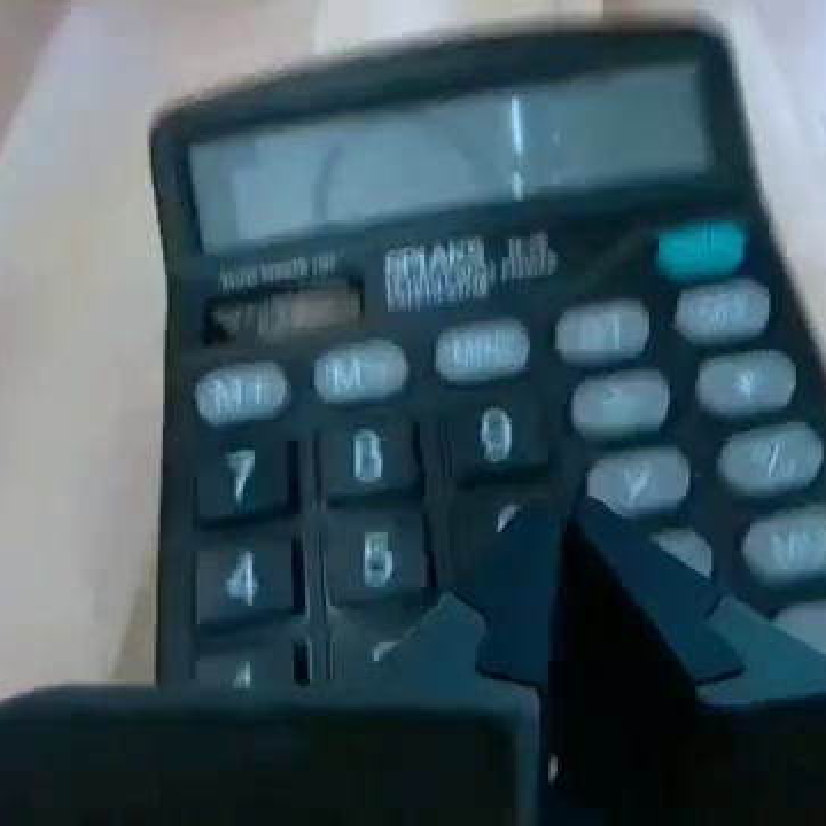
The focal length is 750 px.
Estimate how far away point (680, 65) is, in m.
0.141
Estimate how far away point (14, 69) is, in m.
0.239
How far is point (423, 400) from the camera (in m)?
0.121
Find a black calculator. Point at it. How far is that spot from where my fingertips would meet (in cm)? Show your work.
Where the fingertips would meet: at (580, 538), depth ≈ 10.9 cm
Black calculator: at (489, 329), depth ≈ 12.6 cm
Ahead = object depth - fingertip depth = 12.6 - 10.9 = 1.7 cm
Right of the fingertips ≈ -1.4 cm
Down from the fingertips ≈ -3.2 cm
Total distance = √(ahead² + right² + down²) = √(1.7² + (-1.4)² + (-3.2)²) = 3.9 cm
